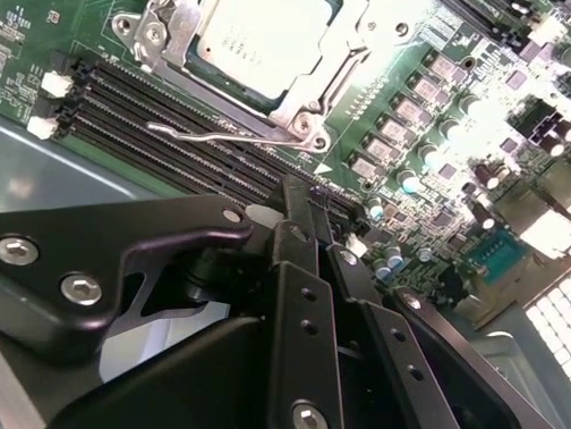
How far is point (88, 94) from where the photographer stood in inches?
7.32

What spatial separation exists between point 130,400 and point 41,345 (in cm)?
1.7

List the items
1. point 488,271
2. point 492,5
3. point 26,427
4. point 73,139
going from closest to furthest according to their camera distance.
1. point 26,427
2. point 492,5
3. point 73,139
4. point 488,271

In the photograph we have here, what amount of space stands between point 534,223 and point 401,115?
0.073 m

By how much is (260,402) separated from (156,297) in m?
0.045

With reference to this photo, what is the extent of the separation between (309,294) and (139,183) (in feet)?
0.464

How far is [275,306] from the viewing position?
0.280ft

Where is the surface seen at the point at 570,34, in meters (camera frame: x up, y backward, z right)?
(0.071, -0.183, 0.112)

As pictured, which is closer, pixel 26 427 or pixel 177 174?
pixel 26 427

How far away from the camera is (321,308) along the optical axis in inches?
3.60

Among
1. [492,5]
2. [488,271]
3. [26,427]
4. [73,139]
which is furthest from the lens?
[488,271]

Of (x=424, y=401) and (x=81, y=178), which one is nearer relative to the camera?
(x=424, y=401)

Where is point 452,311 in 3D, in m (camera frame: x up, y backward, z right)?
(-0.050, -0.234, 0.086)

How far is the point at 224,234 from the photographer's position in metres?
0.104

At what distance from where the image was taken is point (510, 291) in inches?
8.66

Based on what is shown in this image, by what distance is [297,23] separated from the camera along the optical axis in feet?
0.561

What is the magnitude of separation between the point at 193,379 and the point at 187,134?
0.479 feet

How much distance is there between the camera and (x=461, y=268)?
0.243 metres

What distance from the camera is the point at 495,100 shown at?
19.6 cm

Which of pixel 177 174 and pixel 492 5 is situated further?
pixel 177 174

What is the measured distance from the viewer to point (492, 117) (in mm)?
200

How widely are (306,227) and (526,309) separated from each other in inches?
5.44

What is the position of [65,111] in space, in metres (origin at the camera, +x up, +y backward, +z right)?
(0.042, -0.180, -0.090)
